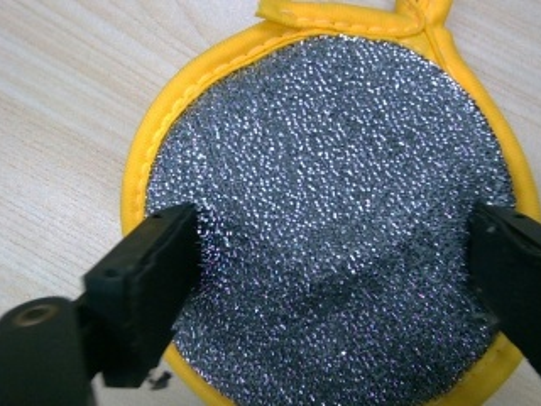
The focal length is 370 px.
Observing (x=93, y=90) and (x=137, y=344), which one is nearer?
(x=137, y=344)

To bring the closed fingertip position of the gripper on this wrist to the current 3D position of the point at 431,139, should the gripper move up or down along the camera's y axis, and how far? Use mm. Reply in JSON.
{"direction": "up", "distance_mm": 24}

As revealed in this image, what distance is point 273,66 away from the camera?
0.298 ft

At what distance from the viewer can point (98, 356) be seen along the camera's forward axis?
0.219ft

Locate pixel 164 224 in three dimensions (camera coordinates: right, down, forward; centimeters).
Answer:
(-2.3, 0.5, 8.3)

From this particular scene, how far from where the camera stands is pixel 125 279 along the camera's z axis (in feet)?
0.211

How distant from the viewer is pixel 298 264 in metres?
0.088

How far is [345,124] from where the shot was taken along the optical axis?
8.9 centimetres

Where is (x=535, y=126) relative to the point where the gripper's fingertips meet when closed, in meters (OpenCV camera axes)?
(0.071, -0.034, 0.004)

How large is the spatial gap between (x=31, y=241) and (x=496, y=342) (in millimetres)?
150

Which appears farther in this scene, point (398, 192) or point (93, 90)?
point (93, 90)

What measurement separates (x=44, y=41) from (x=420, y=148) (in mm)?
135

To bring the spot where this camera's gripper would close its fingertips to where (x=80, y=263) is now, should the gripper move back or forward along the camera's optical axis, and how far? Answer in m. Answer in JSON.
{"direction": "forward", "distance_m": 0.021}

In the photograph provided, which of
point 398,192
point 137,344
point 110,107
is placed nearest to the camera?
point 137,344

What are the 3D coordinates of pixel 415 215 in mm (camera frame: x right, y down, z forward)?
(35, 3, 86)

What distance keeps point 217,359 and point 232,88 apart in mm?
68

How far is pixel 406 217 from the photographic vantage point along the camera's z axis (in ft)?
0.283

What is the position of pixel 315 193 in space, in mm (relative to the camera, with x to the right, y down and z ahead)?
(11, -2, 89)

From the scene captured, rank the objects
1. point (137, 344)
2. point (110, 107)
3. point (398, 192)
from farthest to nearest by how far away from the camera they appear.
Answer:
point (110, 107), point (398, 192), point (137, 344)

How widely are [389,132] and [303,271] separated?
4.0cm

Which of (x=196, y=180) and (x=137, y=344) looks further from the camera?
(x=196, y=180)

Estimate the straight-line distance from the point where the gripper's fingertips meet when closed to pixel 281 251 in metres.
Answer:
0.027

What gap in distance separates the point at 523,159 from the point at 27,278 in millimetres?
162

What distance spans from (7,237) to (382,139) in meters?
0.132

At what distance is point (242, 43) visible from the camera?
0.096m

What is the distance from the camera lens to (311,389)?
0.089m

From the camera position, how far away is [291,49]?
91 millimetres
